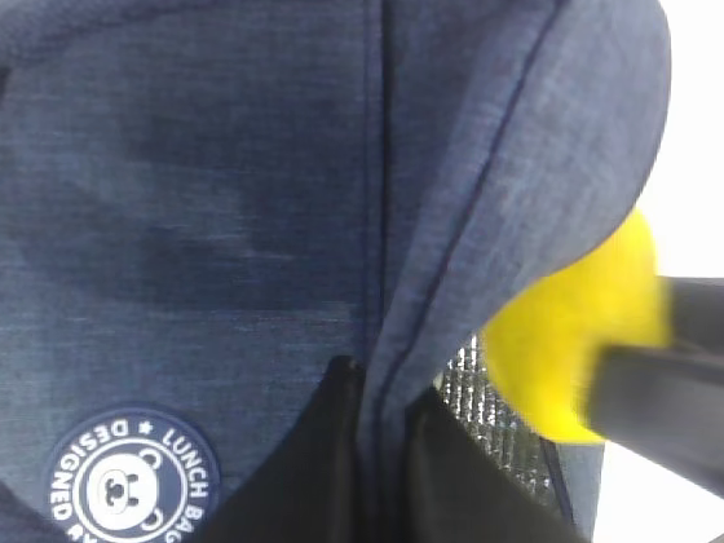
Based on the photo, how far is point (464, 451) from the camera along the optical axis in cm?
8.6

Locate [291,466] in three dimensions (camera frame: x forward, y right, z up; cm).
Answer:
(8.3, -0.9, -2.5)

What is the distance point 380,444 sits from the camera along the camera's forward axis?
95 mm

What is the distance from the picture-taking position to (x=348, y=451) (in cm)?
8.8

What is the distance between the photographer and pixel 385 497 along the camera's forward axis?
93 millimetres

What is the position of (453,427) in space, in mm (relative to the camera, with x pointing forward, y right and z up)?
(92, 13, -22)

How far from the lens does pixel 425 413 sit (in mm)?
96

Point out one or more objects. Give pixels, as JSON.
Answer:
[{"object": "lemon", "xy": [577, 339]}, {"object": "round bear badge", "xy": [129, 486]}]

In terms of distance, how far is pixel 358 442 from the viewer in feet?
0.311

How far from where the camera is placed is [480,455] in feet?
0.279

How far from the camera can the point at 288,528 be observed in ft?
0.227
